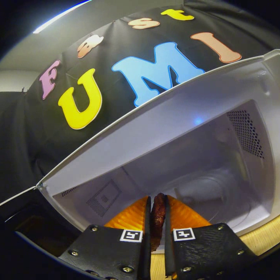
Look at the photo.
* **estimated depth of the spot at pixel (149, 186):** 35 centimetres
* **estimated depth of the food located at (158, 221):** 9 centimetres
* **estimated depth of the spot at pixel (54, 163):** 65 centimetres
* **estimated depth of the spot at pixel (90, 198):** 21 centimetres
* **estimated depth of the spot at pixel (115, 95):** 53 centimetres
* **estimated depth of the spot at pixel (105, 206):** 24 centimetres
